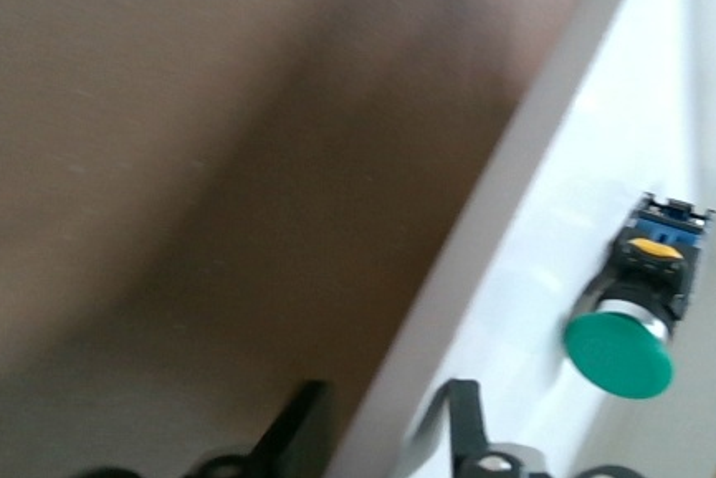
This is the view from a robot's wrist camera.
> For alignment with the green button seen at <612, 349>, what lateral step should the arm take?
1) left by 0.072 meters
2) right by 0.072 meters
2) right by 0.072 meters
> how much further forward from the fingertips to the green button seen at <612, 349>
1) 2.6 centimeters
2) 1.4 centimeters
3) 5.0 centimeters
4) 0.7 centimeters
3) 5.0 centimeters
